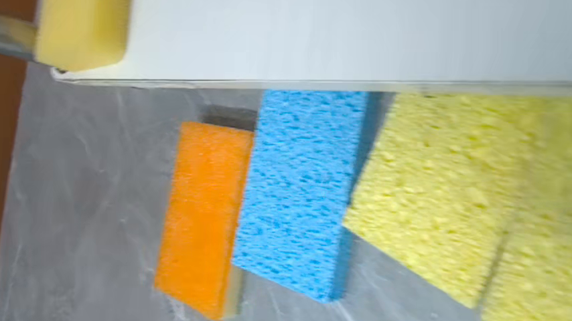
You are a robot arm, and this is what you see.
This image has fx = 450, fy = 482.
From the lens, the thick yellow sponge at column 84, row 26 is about 275 mm away.
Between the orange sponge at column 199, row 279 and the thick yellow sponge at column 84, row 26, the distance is 164 mm.
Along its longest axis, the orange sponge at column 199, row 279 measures 112 mm.
